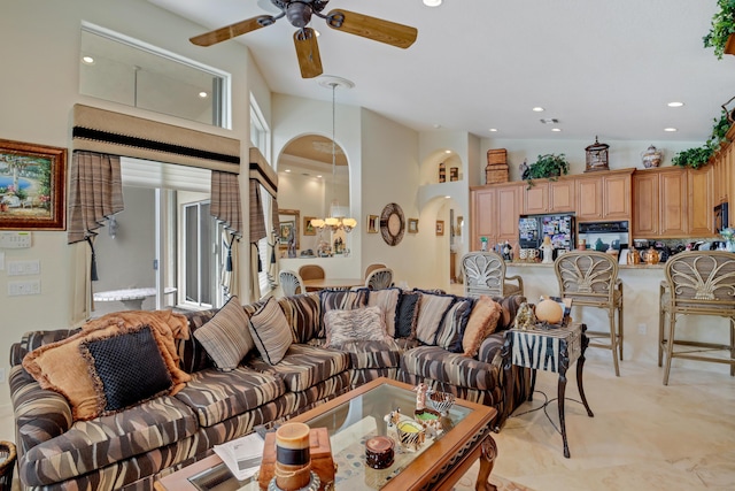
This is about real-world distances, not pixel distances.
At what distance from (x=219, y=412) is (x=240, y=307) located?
930 mm

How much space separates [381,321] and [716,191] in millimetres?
4614

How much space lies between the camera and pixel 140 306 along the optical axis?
4.02 meters

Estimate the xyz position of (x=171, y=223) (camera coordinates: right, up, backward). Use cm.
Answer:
(-218, 24, -425)

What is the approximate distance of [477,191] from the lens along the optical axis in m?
7.09

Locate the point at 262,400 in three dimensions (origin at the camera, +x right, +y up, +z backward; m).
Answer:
(-0.64, -0.94, -2.32)

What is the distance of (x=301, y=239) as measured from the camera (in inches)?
345

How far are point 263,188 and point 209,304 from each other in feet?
5.51

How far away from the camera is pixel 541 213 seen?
6.45m

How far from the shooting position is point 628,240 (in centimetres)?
571

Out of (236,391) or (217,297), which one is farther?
(217,297)

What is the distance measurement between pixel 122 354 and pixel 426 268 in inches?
253

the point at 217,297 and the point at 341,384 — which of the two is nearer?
the point at 341,384

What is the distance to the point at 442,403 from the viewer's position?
1.90 m

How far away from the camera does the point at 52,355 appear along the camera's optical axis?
1958 millimetres

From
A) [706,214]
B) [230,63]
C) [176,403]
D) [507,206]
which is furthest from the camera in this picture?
[507,206]

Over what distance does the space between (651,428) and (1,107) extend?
536cm

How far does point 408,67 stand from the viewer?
4160 mm

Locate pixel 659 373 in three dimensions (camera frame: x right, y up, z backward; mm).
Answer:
(2888, -1259, -3760)

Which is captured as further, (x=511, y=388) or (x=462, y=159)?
(x=462, y=159)

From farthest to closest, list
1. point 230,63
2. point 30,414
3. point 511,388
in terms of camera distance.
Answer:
point 230,63, point 511,388, point 30,414

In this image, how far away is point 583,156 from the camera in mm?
6379

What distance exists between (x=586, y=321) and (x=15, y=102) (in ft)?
19.5
